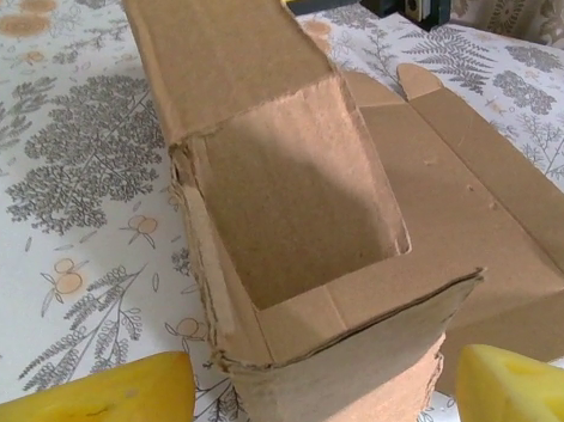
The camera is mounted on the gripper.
Operator: The surface at <155, 256> and the surface at <83, 142>: distance?
Robot: 10.3cm
Operator: Give the 3D distance separating the surface at <296, 46> and the surface at <298, 146>.
Robot: 2.4cm
Operator: Depth-wise, which is further back, the surface at <155, 256> or the surface at <25, 105>?
Robot: the surface at <25, 105>
Operator: I'd like the distance from the camera to the surface at <298, 146>.
Robot: 9.4cm
Operator: hey which is further back, the surface at <83, 142> or the surface at <107, 240>
Robot: the surface at <83, 142>
Operator: The surface at <296, 46> or the surface at <515, 184>: which one is farther away from the camera?
Robot: the surface at <515, 184>
Operator: Q: distance between the surface at <25, 105> and the surface at <515, 184>?
Robot: 33.0cm
